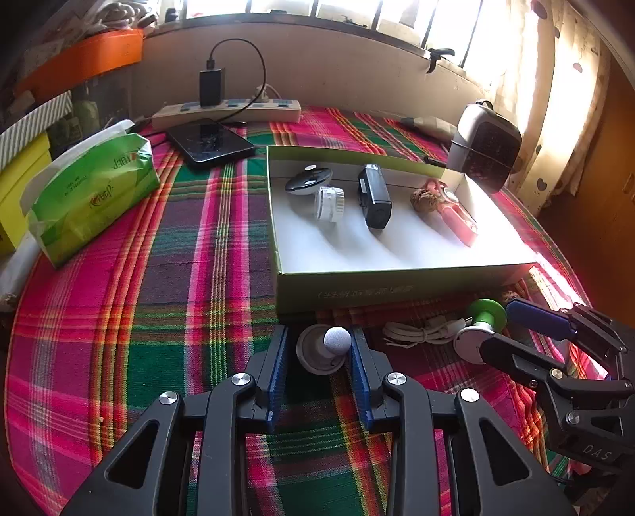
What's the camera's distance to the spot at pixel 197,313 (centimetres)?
about 12.6 cm
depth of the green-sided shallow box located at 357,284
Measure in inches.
about 4.9 in
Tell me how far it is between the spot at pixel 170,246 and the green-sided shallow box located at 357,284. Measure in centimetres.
about 13.1 cm
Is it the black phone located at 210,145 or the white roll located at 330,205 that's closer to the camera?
the white roll
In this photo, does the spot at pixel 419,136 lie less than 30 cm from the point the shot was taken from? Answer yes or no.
no
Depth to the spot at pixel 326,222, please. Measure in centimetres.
about 19.0 cm
